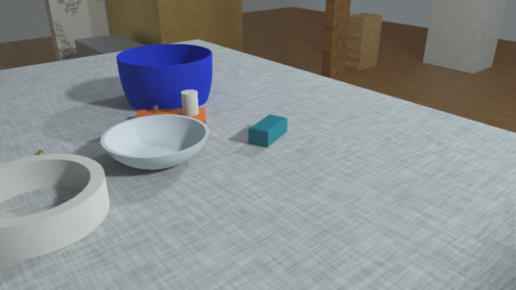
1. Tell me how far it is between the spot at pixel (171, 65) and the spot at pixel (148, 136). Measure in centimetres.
8.9 centimeters
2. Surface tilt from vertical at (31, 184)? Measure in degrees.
0°
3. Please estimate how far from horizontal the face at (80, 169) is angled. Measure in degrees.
90°
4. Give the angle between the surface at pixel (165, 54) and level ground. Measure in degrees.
88°
